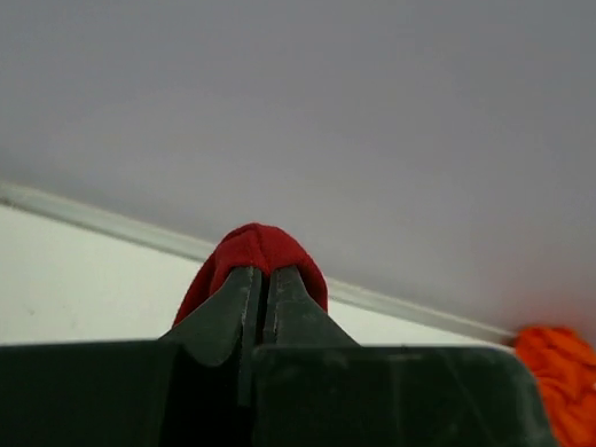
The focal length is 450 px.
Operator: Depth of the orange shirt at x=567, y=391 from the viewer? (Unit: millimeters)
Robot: 736
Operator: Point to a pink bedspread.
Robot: pink bedspread not found
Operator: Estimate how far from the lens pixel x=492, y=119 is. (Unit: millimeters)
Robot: 464
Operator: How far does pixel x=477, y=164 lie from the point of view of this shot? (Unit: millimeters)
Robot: 516
